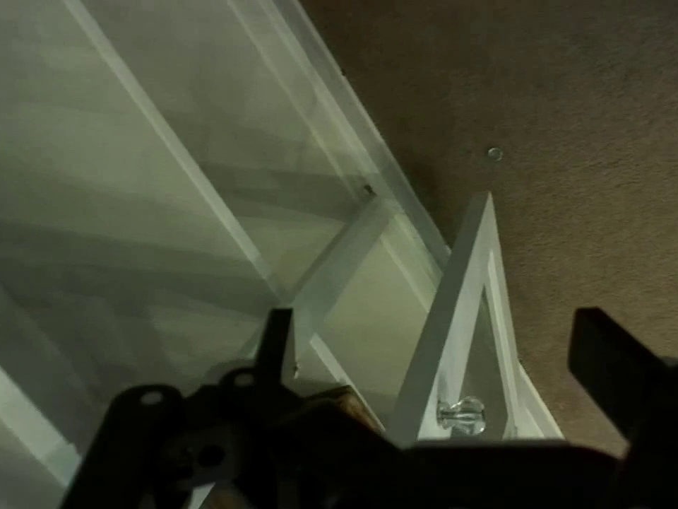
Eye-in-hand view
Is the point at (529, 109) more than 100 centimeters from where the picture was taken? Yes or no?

no

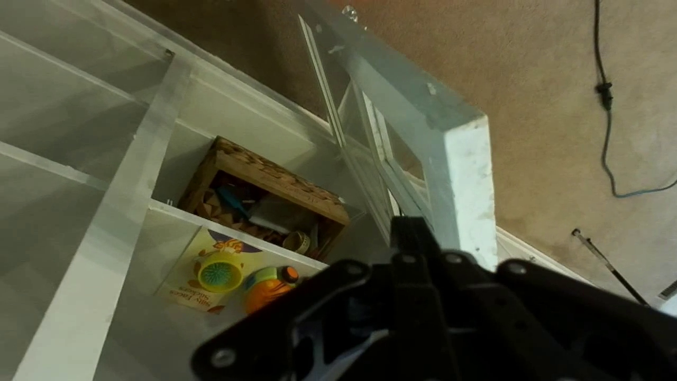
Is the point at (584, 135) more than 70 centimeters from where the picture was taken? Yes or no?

yes

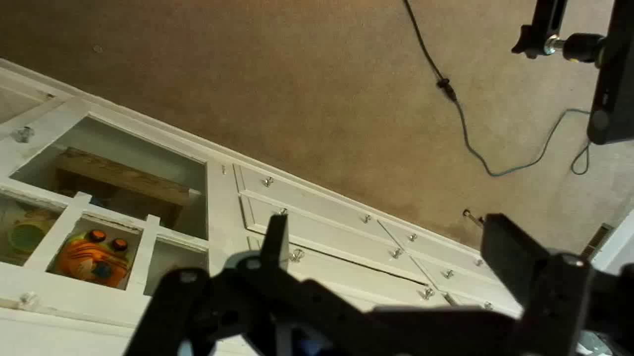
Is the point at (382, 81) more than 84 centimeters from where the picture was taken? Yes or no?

yes

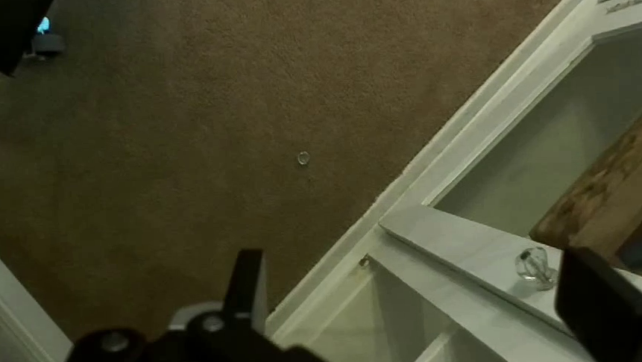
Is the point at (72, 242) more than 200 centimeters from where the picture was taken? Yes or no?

no

